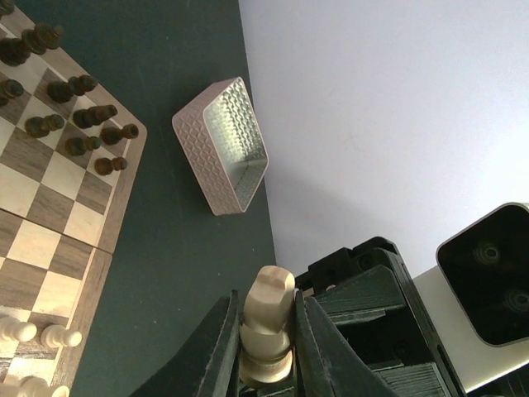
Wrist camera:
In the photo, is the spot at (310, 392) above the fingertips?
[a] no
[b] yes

[a]

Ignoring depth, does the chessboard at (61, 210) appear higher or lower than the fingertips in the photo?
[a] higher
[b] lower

[a]

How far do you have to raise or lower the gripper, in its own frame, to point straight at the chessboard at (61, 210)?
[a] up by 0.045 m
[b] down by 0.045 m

[b]

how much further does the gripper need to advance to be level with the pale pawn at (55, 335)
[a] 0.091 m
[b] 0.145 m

[a]

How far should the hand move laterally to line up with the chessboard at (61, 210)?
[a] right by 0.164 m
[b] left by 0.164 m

[b]

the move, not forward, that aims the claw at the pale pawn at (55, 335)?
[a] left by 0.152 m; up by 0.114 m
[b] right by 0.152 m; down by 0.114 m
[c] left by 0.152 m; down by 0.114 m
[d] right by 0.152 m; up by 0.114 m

[c]

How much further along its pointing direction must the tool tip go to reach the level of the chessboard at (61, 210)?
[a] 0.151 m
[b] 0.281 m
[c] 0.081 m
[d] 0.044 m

[a]

